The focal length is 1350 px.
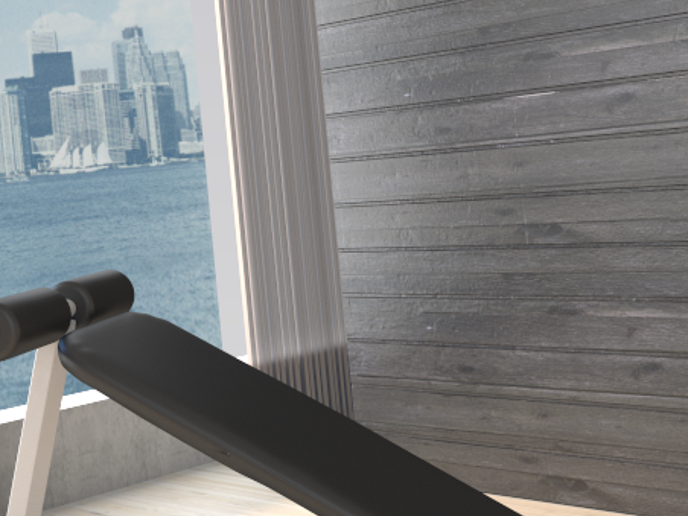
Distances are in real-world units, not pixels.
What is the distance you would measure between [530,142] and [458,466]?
2.90ft

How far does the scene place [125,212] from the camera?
32706 millimetres

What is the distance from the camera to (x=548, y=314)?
3363 mm

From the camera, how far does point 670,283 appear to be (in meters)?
3.13

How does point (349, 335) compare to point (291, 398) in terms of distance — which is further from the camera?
point (349, 335)

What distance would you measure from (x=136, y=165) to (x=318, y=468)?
1237 inches

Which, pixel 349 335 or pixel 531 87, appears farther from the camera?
pixel 349 335

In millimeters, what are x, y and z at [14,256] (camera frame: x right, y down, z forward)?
(-7893, -21, 31978)

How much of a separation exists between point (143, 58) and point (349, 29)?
29680mm

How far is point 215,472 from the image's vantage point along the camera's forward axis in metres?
4.04

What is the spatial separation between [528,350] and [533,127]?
0.56 meters

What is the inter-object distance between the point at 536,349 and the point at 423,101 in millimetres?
698

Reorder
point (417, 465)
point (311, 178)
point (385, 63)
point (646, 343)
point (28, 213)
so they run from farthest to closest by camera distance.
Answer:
point (28, 213) → point (311, 178) → point (385, 63) → point (646, 343) → point (417, 465)

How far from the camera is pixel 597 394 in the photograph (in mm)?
3298

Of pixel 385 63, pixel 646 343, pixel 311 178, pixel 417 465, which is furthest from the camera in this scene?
pixel 311 178

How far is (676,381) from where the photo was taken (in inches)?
124

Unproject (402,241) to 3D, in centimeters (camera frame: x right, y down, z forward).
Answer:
(16, -5, 365)

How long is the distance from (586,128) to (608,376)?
0.59 m

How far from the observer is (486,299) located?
11.5ft

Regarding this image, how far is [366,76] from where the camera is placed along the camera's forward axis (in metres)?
3.67

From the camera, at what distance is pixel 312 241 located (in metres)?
4.40

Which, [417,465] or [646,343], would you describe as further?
[646,343]

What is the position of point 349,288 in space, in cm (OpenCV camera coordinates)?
(1, 8, 381)
